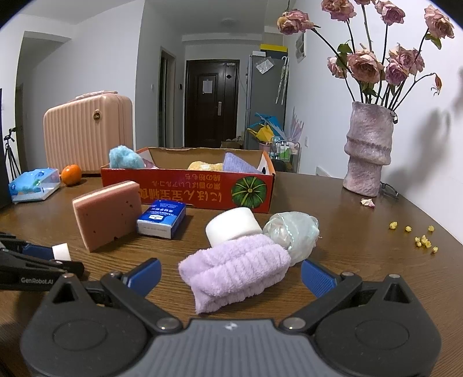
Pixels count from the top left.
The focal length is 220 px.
Operator: What's the minimum gripper opening that fits around the purple towel seen at (232, 271)?
Robot: 2.2 inches.
Operator: Where along the depth axis is the purple towel seen at (232, 271), counting from the camera?
Robot: 7.0 inches.
Operator: How far away does the red cardboard box sit from the point where this was shot?
Robot: 14.1 inches.
